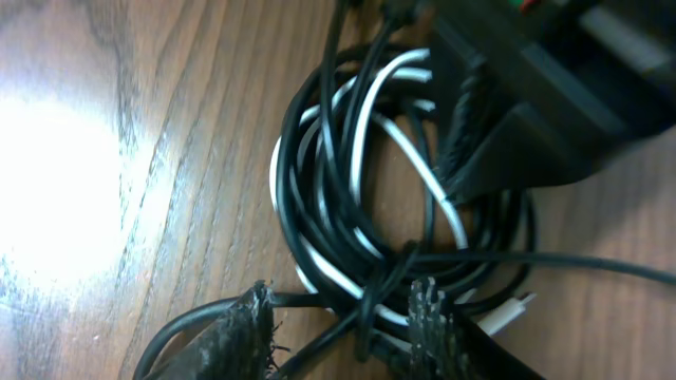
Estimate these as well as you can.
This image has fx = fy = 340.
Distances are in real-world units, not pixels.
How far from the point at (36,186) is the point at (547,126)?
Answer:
160 millimetres.
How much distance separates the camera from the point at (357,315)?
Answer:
121 millimetres.
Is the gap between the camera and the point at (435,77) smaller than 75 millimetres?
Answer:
Nope.
